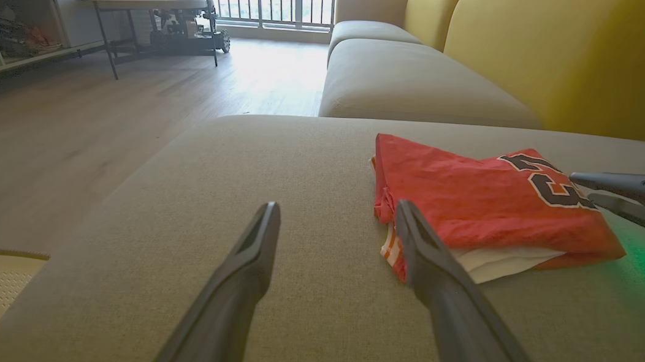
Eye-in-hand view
Q1. whether the point at (194, 53) is farther from the viewer than the point at (335, 158)
A1. yes

Q2. As seen in the photo, which lies farther from the camera: the point at (119, 262) or the point at (590, 47)?
A2. The point at (590, 47) is further.

Q3. Depth to the point at (641, 88), please.
A3. 24.3 inches from the camera.

Q4. Please tell me whether the point at (237, 53) or the point at (547, 342) is farther from the camera.
A4. the point at (237, 53)

Q5. How much is the distance from the point at (119, 262) to the point at (194, 53)?
A5. Estimated: 113.5 inches.

